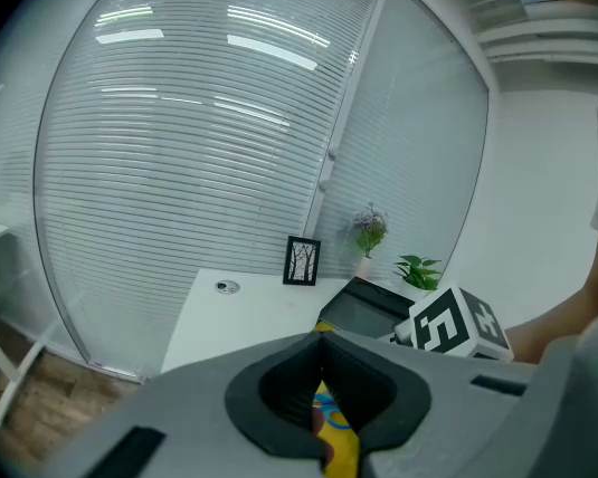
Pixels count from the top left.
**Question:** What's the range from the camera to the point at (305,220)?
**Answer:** About 56.8cm

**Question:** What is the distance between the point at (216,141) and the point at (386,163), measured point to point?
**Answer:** About 60.4cm

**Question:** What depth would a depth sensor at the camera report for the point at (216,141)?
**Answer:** About 43.3cm

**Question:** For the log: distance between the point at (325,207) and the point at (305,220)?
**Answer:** About 8.9cm

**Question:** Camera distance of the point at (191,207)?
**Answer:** About 46.5cm

